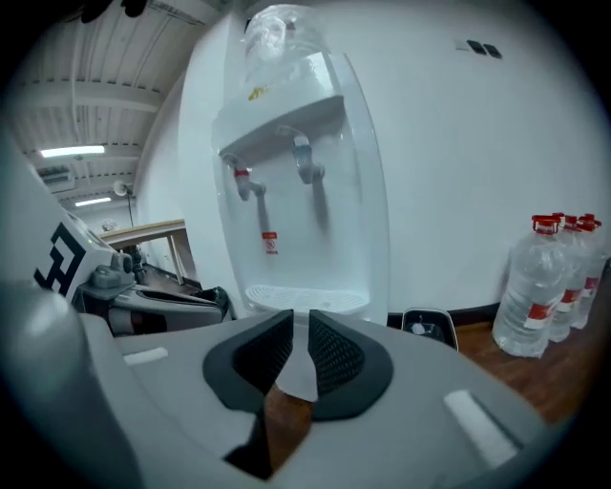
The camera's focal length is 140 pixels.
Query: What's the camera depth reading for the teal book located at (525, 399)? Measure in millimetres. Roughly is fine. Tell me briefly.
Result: This photo doesn't show any teal book.
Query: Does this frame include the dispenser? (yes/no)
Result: Yes.
